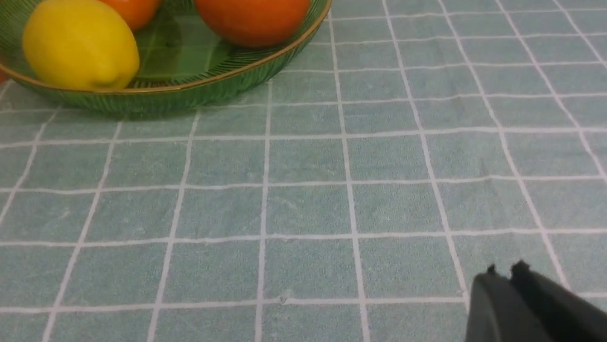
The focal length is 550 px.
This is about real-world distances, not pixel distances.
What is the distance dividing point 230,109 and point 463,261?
0.186 metres

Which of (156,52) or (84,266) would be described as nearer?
(84,266)

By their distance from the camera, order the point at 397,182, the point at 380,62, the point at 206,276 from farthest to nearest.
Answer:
the point at 380,62 → the point at 397,182 → the point at 206,276

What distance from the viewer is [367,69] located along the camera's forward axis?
40.8 cm

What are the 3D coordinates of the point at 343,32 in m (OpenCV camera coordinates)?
(0.032, -0.112, 0.448)

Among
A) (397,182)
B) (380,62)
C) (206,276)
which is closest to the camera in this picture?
(206,276)

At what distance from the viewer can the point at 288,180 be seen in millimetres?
322

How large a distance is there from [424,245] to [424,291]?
0.096 feet

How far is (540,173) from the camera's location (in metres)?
0.319

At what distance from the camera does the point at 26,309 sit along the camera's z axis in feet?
0.857

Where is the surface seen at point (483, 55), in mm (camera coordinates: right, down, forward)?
(134, -86, 414)

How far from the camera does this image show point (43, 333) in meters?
0.251

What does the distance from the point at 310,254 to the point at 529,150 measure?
15.3 cm

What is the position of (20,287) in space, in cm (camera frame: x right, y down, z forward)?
(-14.1, 5.8, 27.0)

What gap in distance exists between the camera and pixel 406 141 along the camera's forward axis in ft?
1.132

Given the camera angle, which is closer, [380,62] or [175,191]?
[175,191]

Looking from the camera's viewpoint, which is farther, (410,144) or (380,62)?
(380,62)

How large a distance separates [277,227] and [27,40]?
0.684 ft

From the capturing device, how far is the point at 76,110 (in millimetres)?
376

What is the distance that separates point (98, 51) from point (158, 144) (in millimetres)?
68

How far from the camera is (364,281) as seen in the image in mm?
268

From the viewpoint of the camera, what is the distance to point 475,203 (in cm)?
30.4

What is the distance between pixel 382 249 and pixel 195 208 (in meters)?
0.106
